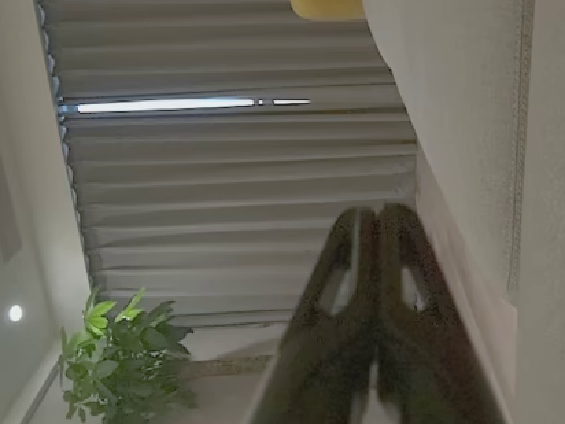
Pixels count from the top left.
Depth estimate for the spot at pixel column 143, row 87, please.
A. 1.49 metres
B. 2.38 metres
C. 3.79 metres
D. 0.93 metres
C. 3.79 metres
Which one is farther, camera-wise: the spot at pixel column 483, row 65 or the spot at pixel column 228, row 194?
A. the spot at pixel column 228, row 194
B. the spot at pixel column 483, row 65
A. the spot at pixel column 228, row 194
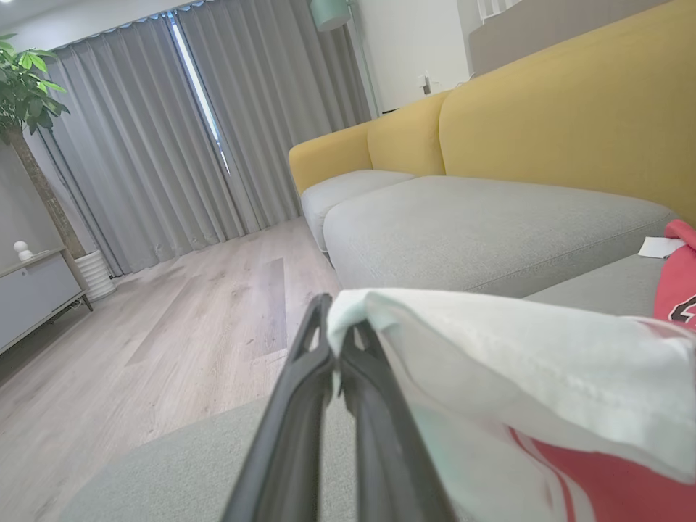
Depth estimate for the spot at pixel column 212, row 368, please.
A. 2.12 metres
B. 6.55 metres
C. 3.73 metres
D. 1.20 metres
D. 1.20 metres
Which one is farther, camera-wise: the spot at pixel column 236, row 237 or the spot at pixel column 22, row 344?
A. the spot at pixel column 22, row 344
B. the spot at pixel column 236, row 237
B. the spot at pixel column 236, row 237
